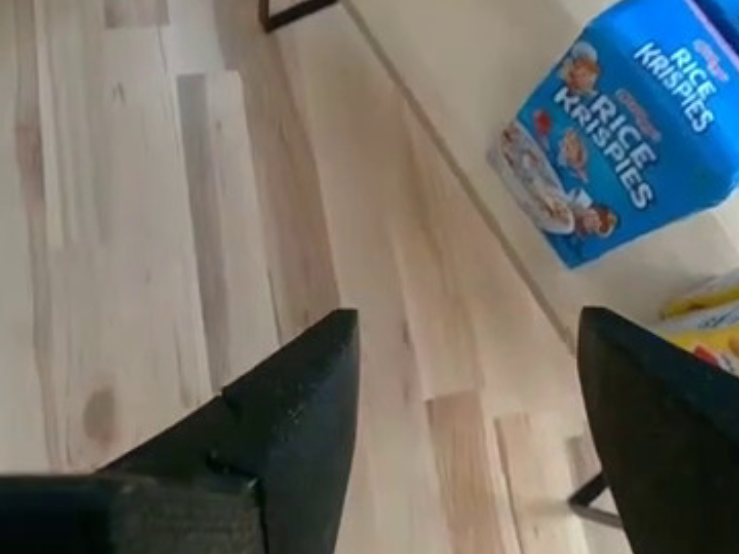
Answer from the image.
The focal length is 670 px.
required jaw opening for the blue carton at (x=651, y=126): 72 mm.
